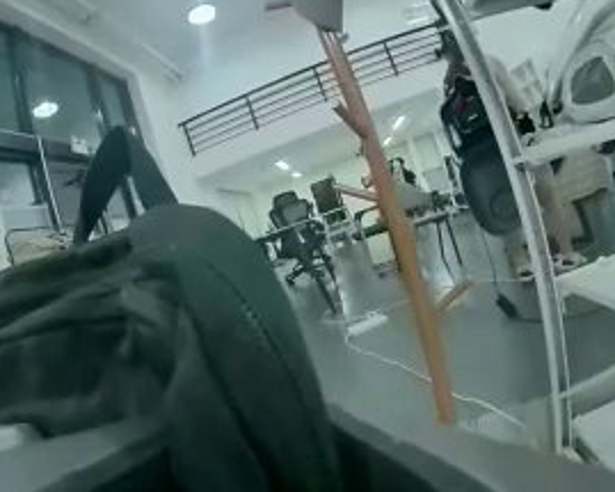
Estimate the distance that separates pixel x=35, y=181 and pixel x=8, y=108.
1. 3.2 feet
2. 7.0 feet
1
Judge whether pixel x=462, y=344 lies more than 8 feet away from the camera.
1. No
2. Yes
1
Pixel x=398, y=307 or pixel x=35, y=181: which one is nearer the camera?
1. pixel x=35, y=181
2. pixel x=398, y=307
2
